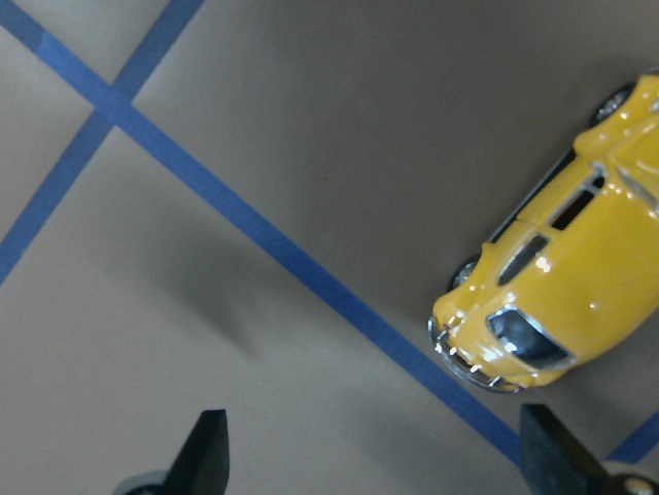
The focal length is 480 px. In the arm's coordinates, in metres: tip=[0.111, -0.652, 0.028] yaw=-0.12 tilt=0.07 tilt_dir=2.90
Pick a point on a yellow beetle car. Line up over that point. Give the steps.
Yellow beetle car: at (561, 284)
Spot straight below the gripper: (369, 385)
Offset right in the image ~ 0.058 m
Offset up in the image ~ 0.047 m
Image right, in the arm's axes = (cos(yaw), sin(yaw)) = (cos(-0.12), sin(-0.12)) = (0.993, -0.120)
Image up, in the arm's axes = (-sin(yaw), cos(yaw)) = (0.120, 0.993)
Move = offset right * image right + offset up * image up = 0.058 * (0.993, -0.120) + 0.047 * (0.120, 0.993) = (0.063, 0.040) m
Target = tip + move = (0.111, -0.652) + (0.063, 0.040) = (0.174, -0.612) m
Distance to move = sqrt(0.063**2 + 0.040**2) = 0.075 m
Already lined up (within 0.02 m)? 0.075 >= 0.02, so no
